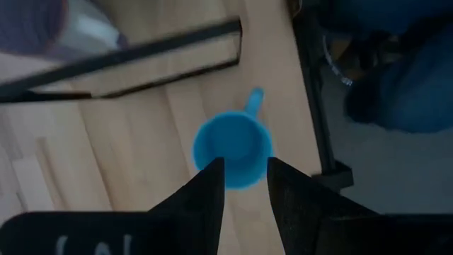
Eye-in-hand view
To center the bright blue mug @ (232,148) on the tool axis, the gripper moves 0.5 centimeters to the left and 6.5 centimeters down.
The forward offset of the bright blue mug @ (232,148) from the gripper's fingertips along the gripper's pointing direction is 16.8 centimeters.
